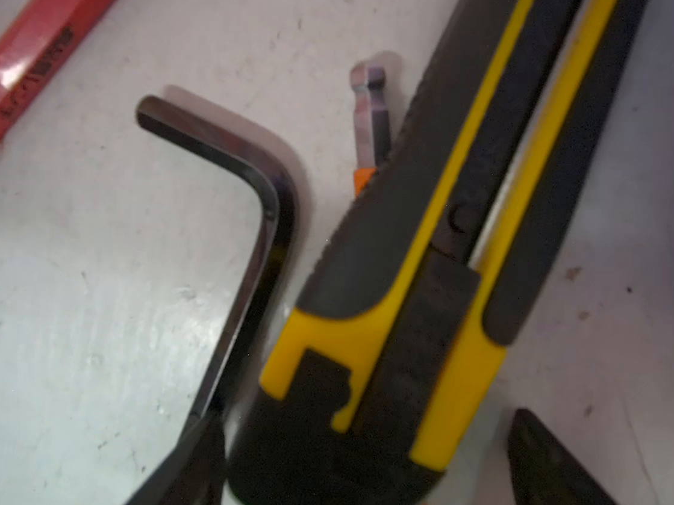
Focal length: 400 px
[request] In the end effector's frame, what displacement reaches the yellow-and-black knife at (425,283)? Tell me briefly.
[reply] You'd move 1.2 cm right, 4.4 cm up and 0.5 cm back.
